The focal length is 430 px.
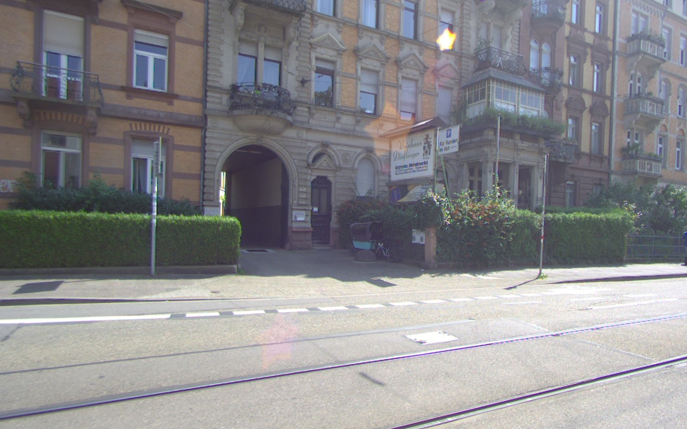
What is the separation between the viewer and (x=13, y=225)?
8.95 metres

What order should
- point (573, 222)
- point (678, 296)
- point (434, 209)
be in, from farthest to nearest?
point (573, 222) > point (434, 209) > point (678, 296)

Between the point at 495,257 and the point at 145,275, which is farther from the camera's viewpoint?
the point at 495,257

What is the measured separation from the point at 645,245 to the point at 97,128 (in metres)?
23.7

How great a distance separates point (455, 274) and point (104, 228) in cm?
904

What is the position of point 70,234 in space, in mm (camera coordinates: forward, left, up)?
(9390, 5881, -426)

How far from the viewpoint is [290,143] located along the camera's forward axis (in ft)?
57.3

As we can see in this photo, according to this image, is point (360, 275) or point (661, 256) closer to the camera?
point (360, 275)

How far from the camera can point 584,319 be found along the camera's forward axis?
6.96 meters

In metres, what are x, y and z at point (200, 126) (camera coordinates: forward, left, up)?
(15.92, 5.23, 3.10)

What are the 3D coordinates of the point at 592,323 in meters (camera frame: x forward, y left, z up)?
(6.71, -3.96, -1.66)

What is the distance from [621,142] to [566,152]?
6.90m

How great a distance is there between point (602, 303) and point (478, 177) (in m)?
14.5

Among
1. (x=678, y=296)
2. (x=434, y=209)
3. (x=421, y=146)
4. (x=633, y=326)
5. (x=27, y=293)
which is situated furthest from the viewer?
(x=421, y=146)

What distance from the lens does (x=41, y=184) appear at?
1313 cm

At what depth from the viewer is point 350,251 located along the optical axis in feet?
53.0

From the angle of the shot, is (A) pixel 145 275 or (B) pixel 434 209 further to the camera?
(B) pixel 434 209

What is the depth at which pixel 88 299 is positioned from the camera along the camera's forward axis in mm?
7381

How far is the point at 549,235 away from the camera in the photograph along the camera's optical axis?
16.2 m

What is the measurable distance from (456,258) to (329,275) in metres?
4.87

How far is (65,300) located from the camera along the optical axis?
7.29 m

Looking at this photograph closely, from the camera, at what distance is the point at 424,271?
41.1 feet

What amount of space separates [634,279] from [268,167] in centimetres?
1558
